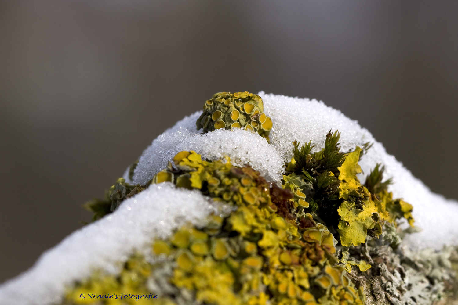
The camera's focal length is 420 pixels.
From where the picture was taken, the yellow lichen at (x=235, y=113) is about 2.9in away.
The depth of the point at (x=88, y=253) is 2.1in.
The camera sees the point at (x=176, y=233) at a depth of 2.2in.
